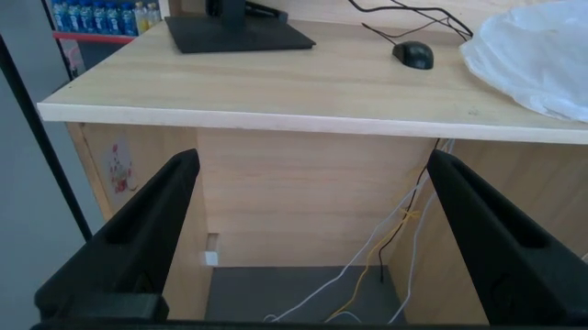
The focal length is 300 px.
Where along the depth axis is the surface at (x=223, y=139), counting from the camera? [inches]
Around 34.3 inches
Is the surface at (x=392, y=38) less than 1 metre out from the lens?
Yes
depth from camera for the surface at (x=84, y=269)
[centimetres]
Around 7.2 centimetres
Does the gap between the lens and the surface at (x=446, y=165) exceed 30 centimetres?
No
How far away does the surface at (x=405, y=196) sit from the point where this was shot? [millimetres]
Around 1053 millimetres
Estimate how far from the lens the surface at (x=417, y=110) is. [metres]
Around 0.350 metres
